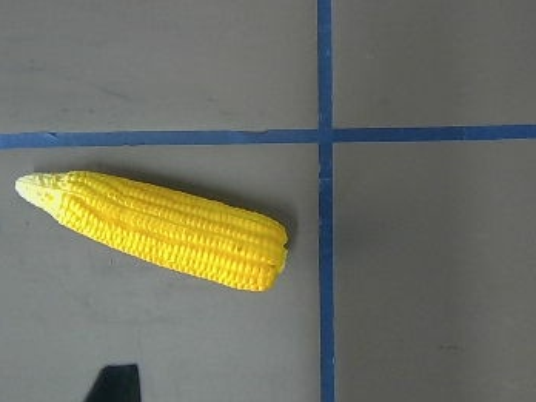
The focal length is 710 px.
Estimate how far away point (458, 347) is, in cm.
50.4
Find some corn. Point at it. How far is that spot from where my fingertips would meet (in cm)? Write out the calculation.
Where the fingertips would meet: at (351, 378), depth ~ 16.0 cm
Corn: at (233, 247), depth ~ 45.2 cm
Forward = object depth - fingertip depth = 45.2 - 16.0 = 29.2 cm
Right of the fingertips ~ -5.4 cm
Down from the fingertips ~ 2.3 cm
Distance = sqrt(forward**2 + right**2 + down**2) = sqrt(29.2**2 + (-5.4)**2 + 2.3**2) = 29.8 cm
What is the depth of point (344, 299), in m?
0.502
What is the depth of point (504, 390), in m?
0.505
